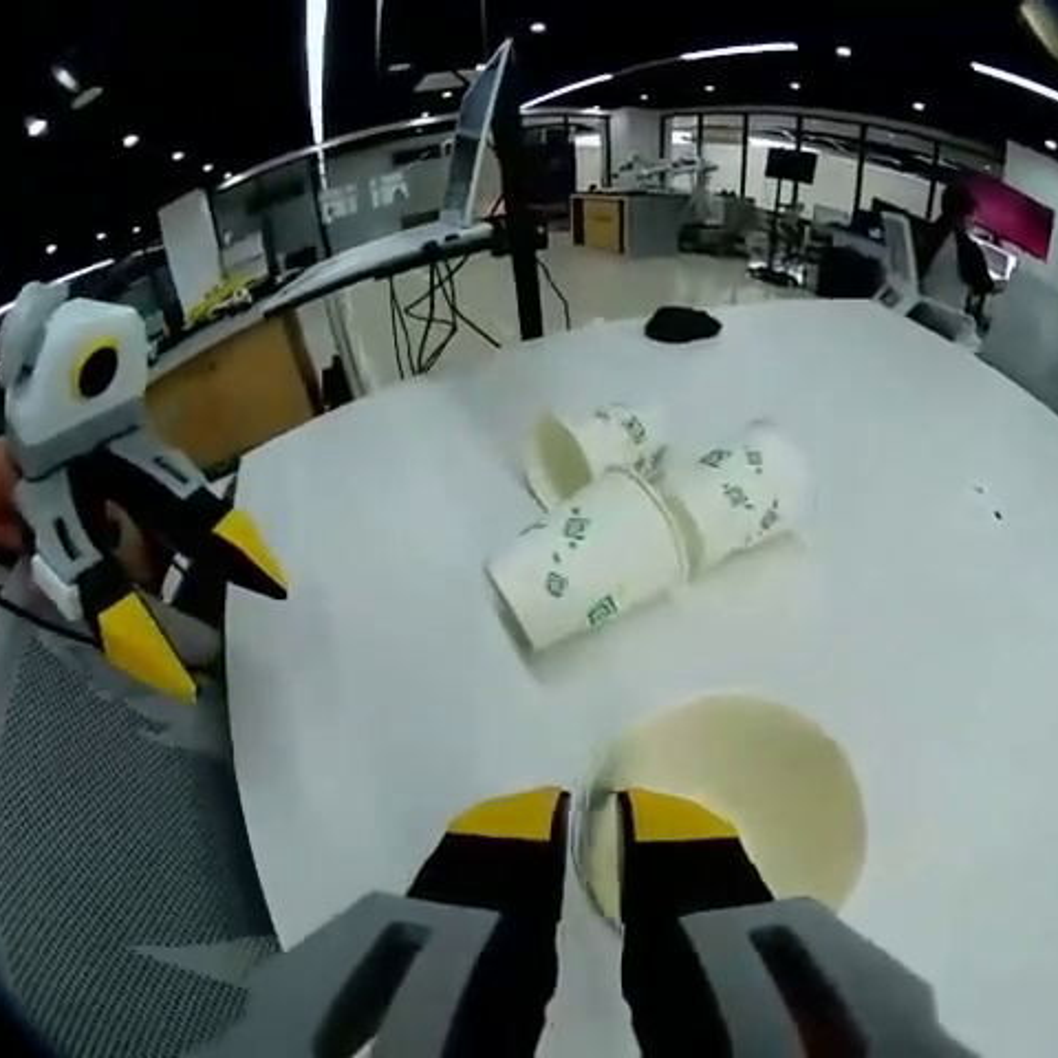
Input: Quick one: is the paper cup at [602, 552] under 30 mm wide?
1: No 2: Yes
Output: 1
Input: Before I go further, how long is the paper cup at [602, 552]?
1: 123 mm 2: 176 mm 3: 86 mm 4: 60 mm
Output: 3
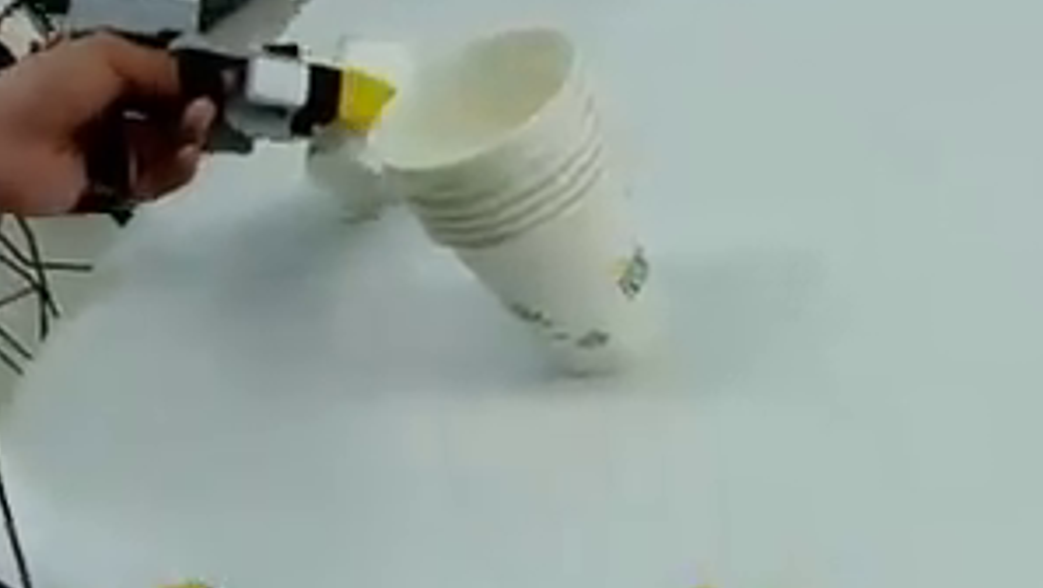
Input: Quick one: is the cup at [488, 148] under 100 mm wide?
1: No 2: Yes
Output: 2
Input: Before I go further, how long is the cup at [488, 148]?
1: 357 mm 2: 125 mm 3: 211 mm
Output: 2
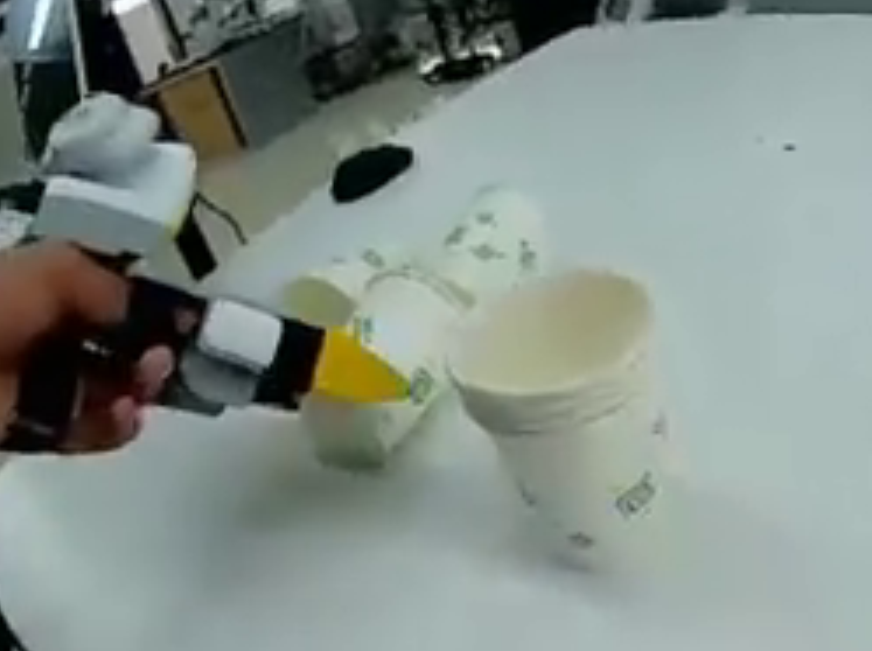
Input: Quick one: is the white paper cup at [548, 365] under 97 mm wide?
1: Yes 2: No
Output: 1
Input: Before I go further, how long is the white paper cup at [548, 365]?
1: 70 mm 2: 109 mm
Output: 2
